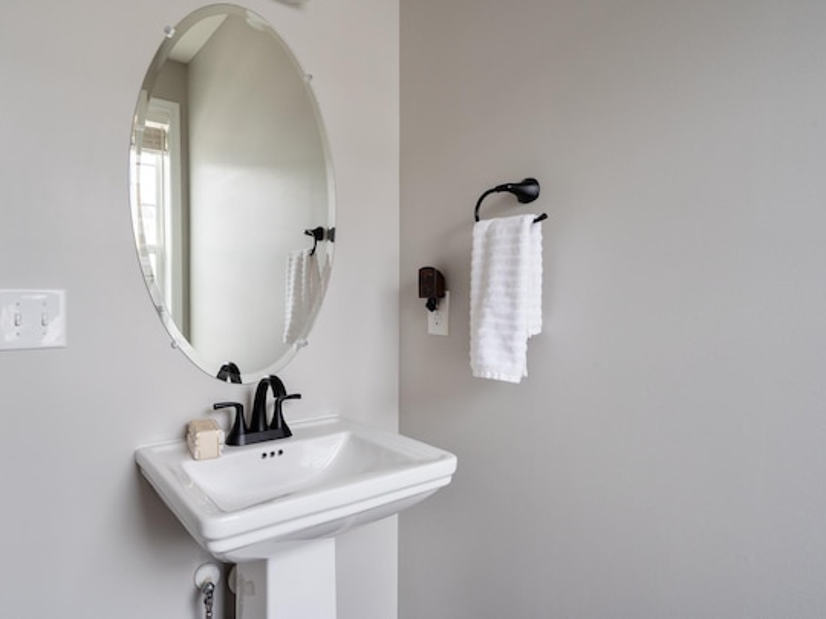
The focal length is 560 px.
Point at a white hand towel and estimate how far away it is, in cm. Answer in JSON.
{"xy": [505, 295], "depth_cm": 106.7}
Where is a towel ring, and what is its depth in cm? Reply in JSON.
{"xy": [517, 191], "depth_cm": 110.4}
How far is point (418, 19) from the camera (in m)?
1.392
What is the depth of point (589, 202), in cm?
101.8
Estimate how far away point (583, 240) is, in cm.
102.8
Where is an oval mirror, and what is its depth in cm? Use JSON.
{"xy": [231, 194], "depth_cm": 121.3}
